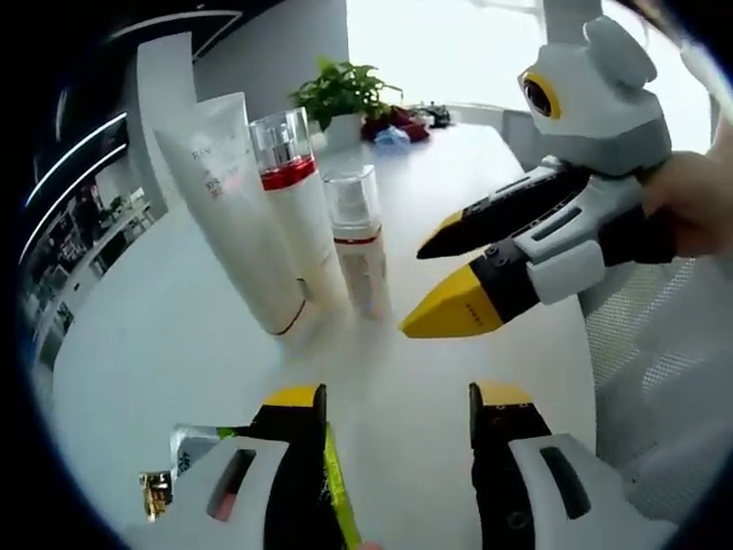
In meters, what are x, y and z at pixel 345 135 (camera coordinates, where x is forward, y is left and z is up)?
(0.753, 0.165, 0.531)

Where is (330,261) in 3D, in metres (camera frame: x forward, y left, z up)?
(0.189, 0.048, 0.016)

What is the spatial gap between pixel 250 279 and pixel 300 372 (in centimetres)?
8.5

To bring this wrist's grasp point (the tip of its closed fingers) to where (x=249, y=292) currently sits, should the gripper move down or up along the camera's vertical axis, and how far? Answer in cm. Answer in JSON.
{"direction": "up", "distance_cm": 4.4}

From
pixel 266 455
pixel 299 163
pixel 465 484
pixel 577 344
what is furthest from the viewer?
pixel 577 344

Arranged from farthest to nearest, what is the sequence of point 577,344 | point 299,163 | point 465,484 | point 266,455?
point 577,344 > point 299,163 > point 465,484 > point 266,455

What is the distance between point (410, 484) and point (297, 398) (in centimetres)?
9.0

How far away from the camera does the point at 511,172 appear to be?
0.49 metres

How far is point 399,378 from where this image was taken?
0.16m

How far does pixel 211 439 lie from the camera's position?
11.8 centimetres

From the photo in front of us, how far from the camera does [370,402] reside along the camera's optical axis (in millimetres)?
150

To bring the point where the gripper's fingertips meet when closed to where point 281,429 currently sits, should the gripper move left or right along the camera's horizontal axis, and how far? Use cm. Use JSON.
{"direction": "left", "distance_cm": 3.6}

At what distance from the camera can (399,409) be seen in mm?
145

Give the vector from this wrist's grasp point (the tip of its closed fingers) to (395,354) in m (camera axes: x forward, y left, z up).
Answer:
(0.053, -0.006, -0.004)

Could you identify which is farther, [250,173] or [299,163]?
[299,163]

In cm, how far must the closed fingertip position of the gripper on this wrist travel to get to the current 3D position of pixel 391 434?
4.7

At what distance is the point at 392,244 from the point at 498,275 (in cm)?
20.1

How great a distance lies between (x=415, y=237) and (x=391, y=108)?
75.6cm

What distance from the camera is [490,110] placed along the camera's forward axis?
4.930 feet

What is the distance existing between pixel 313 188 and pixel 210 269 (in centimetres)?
25.3

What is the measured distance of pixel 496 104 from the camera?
1.48 m

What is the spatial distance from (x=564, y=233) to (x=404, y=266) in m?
0.19

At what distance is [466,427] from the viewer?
0.430ft

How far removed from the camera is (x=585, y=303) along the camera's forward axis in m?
0.19

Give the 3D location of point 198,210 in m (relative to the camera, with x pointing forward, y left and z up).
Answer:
(0.084, 0.090, 0.034)

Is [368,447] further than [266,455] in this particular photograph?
Yes
